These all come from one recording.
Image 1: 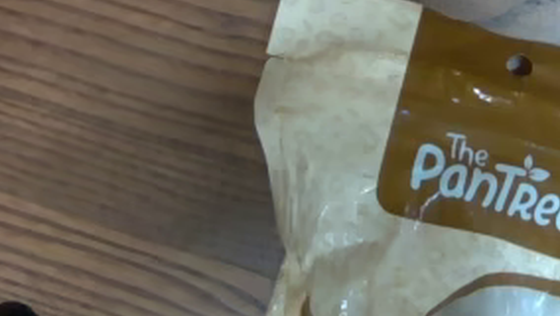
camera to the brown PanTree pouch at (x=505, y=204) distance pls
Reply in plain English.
Estimated at 17.8 centimetres.

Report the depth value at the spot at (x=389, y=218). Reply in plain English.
It's about 18.0 centimetres away.

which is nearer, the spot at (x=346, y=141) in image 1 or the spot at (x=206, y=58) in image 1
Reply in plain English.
The spot at (x=346, y=141) in image 1, it seems.

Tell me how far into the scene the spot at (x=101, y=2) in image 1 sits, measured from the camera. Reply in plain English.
Approximately 23.3 centimetres.

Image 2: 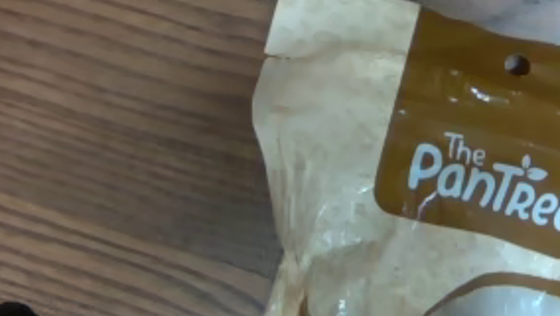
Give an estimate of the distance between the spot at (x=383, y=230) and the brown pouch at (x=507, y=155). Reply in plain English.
My estimate is 4.2 centimetres.

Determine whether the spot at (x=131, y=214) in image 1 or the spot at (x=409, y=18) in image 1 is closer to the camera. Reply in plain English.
The spot at (x=409, y=18) in image 1 is closer.

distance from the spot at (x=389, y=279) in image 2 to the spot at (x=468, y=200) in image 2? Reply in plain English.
Approximately 3.2 centimetres.

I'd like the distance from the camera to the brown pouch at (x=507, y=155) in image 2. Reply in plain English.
17.9 centimetres or so.

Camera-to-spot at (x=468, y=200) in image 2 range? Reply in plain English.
Roughly 17.9 centimetres.

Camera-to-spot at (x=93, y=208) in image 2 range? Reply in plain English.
The spot at (x=93, y=208) in image 2 sits about 25.1 centimetres away.

